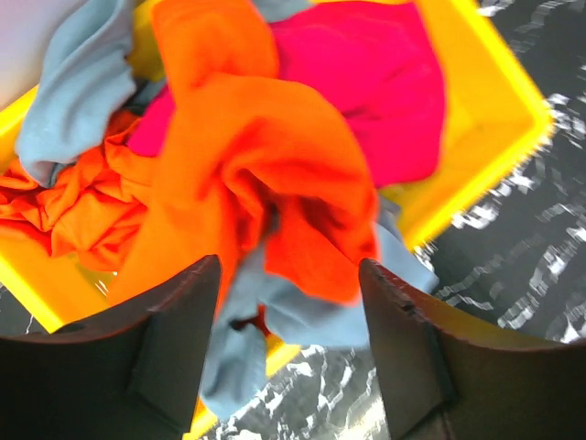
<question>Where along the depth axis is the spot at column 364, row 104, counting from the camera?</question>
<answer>24.2 cm or so.</answer>
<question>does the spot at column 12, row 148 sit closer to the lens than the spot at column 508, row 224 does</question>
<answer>yes</answer>
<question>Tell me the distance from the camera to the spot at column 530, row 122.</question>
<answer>The depth is 26.5 cm.</answer>
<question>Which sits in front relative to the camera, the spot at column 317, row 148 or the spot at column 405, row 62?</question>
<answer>The spot at column 317, row 148 is nearer the lens.</answer>
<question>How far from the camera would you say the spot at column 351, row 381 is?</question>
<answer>I'd estimate 31.9 cm.</answer>
